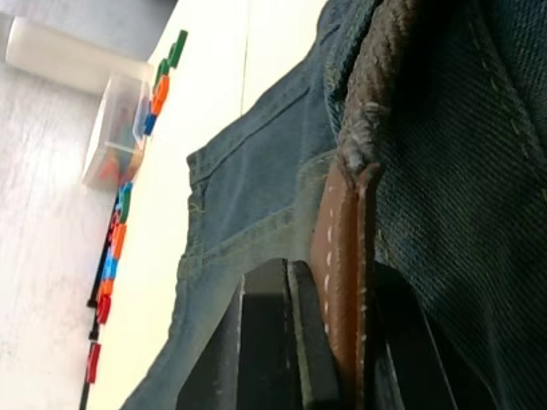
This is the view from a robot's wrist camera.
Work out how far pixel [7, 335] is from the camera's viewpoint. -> Pixel [7, 335] has a depth from the camera of 61.9 cm.
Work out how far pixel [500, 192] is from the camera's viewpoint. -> Pixel [500, 192] has a depth from the camera of 9.2 cm.
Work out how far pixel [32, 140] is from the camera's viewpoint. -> Pixel [32, 140] has a depth from the camera of 73.2 cm.
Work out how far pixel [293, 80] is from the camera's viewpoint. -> Pixel [293, 80] has a depth from the camera of 25.9 cm.
